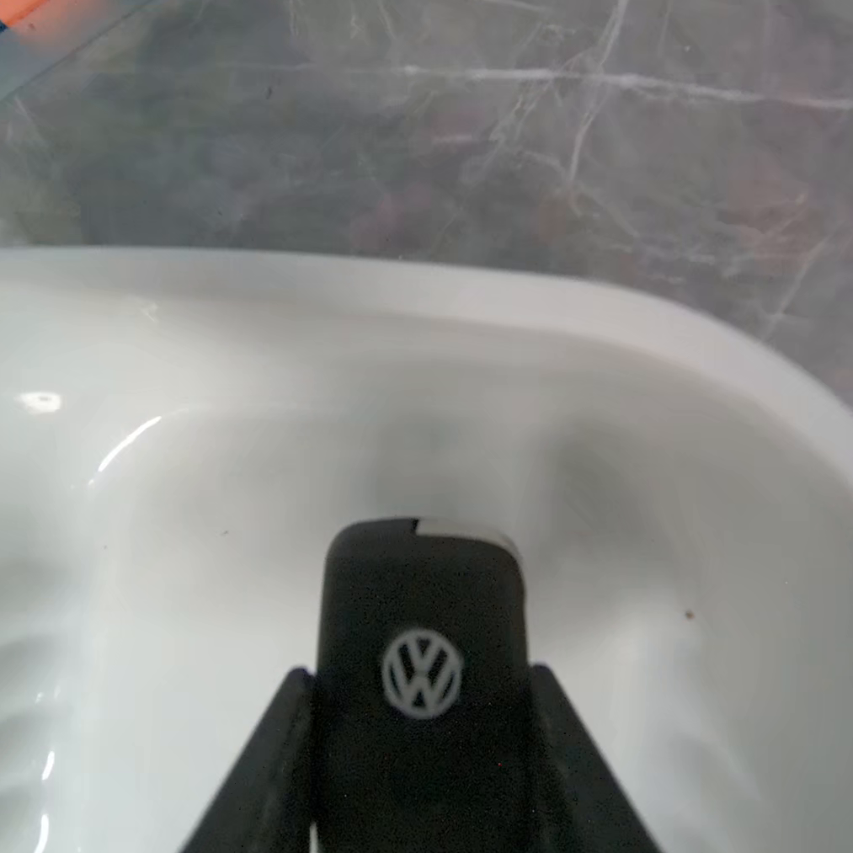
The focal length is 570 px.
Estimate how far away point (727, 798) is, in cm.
11.6
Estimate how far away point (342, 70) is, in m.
0.14
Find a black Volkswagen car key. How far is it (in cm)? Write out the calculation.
Position in the image: (421, 652)
Edges: (315, 706), (526, 708)
Span in the image = sqrt((526 - 315)^2 + (708 - 706)^2) = 211 px
Actual span: about 2.9 cm
Distance = focal length * actual span / span in the image = 570 * 2.9 / 211 = 7.8 cm
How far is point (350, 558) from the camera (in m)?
0.09
